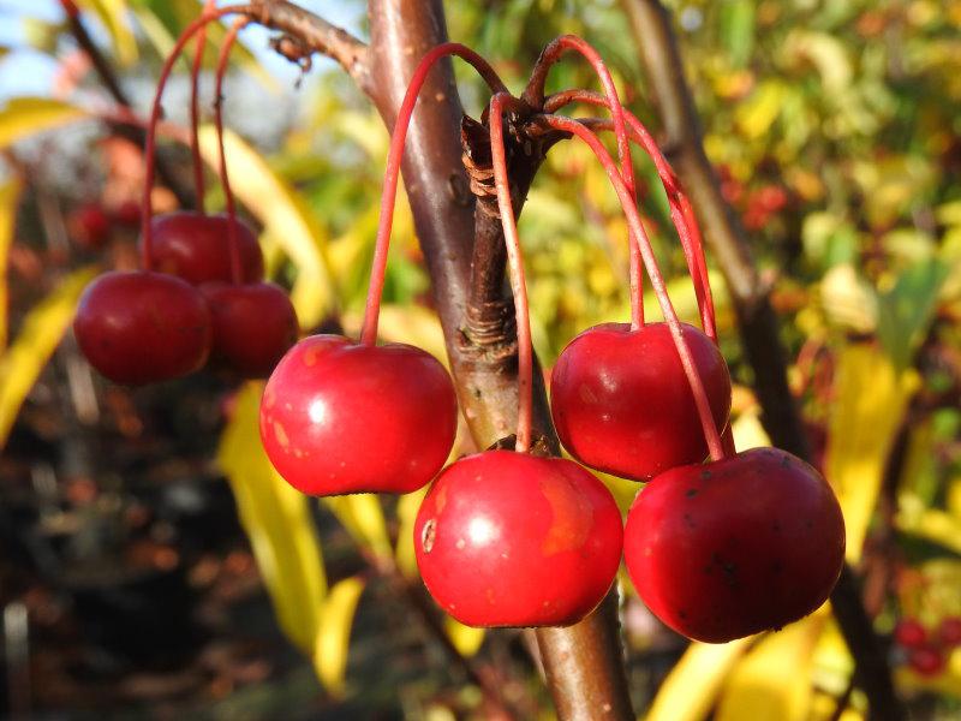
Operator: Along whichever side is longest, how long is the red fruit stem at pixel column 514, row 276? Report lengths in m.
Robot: about 0.029 meters
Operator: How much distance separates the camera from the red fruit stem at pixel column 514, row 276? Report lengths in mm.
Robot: about 109 millimeters
